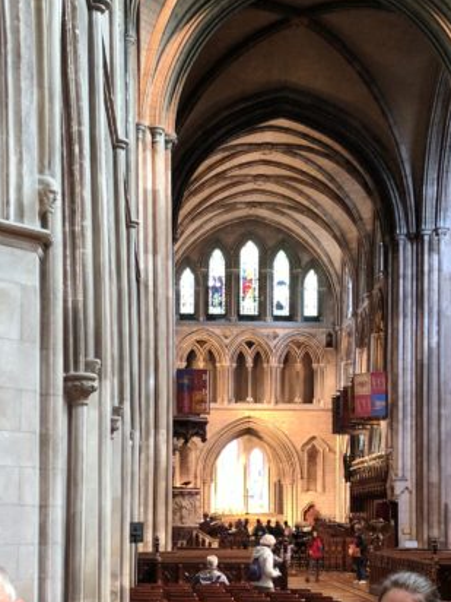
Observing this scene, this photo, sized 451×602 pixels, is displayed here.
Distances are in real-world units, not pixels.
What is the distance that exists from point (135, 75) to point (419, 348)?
16.0 metres

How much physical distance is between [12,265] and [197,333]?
45.1 m

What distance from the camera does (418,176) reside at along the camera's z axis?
35.5m

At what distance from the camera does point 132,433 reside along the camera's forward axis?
65.5ft

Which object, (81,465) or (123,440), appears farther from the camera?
(123,440)

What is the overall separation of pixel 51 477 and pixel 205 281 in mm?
44910

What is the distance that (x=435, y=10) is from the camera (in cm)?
2755

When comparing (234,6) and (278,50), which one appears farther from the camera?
(278,50)

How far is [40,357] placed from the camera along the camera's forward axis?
313 inches

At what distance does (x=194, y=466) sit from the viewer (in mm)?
50920

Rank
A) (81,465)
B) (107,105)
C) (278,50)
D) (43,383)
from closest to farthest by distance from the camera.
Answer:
(43,383)
(81,465)
(107,105)
(278,50)

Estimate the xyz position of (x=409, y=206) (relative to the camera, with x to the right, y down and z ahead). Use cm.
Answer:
(619, -308, 3583)

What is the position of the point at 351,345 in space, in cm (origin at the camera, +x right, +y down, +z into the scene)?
(578, 210, 4818)

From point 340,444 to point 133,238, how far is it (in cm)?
3216

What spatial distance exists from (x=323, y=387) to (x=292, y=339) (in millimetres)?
2892

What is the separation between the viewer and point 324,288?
175 feet

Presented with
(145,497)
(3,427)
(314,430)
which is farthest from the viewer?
(314,430)

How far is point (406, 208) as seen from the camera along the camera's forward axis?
3605 cm

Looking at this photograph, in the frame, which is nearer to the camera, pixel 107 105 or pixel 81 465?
pixel 81 465

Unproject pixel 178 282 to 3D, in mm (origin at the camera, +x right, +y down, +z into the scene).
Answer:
(-2334, -822, 52757)

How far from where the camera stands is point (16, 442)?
268 inches

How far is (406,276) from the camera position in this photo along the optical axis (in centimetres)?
3631

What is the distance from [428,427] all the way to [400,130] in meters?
9.78
